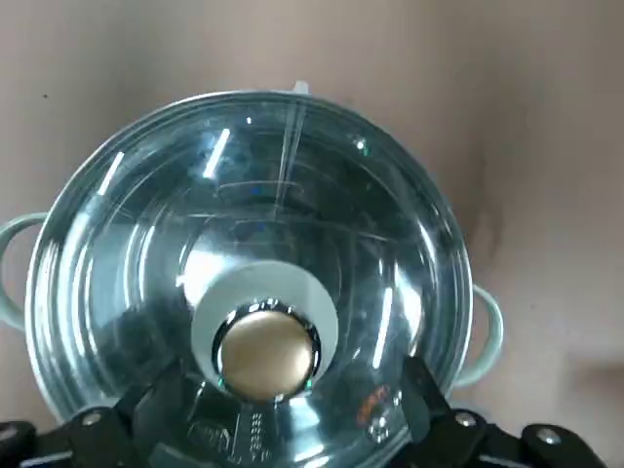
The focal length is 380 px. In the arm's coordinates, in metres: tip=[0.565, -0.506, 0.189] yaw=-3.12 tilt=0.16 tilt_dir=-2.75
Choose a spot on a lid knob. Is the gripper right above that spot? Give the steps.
Lid knob: at (266, 349)
Spot straight below the gripper: (293, 360)
Gap right in the image: about -0.011 m
Gap up in the image: about 0.005 m
Image right, in the arm's axes = (cos(yaw), sin(yaw)) = (cos(-3.12), sin(-3.12)) = (-1.000, -0.022)
Image up, in the arm's axes = (-sin(yaw), cos(yaw)) = (0.022, -1.000)
Move = gap right * image right + gap up * image up = -0.011 * (-1.000, -0.022) + 0.005 * (0.022, -1.000) = (0.011, -0.005) m
New position = tip + move = (0.565, -0.506) + (0.011, -0.005) = (0.576, -0.511) m
Length of the move = sqrt(0.011^2 + (-0.005)^2) = 0.012 m
Lined up (within 0.02 m)? 0.012 < 0.02, so yes
